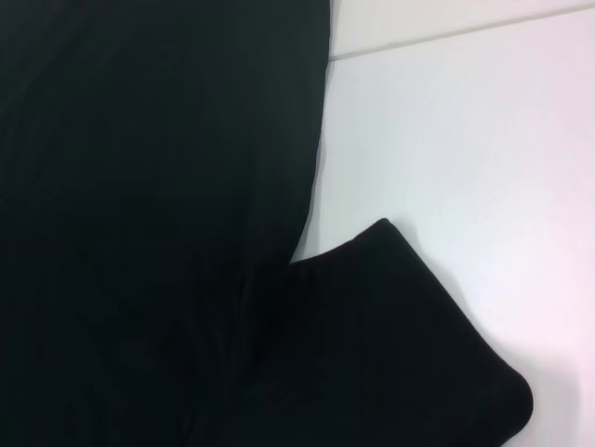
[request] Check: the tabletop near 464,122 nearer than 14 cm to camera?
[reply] No
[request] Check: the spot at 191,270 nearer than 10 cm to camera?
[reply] No
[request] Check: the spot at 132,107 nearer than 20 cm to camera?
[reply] No
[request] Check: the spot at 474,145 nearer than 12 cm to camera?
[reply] No
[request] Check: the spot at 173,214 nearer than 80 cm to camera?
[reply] Yes
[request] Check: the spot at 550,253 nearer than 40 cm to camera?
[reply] Yes
